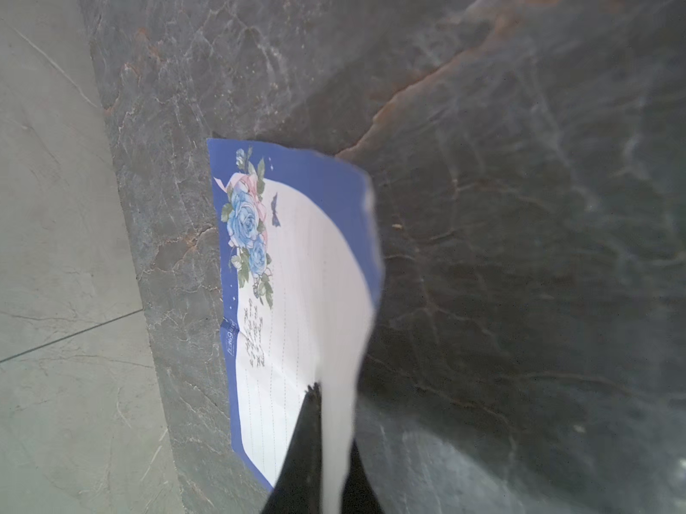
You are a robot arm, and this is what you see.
**From this vantage point, how far off is the spot at (198, 272)? Use a full sentence.**
Along the camera's viewing axis, the spot at (198, 272) is 15.2 cm out.

**Is the spot at (259, 20) more in the foreground than the spot at (180, 176)?**
Yes.

**What's the z-distance of the spot at (420, 172) from the camera? Use a full sentence.**
The distance between the lens and the spot at (420, 172) is 7.2 cm.

**Compared with the spot at (320, 330), is the spot at (3, 163) closer to the camera?**
No.

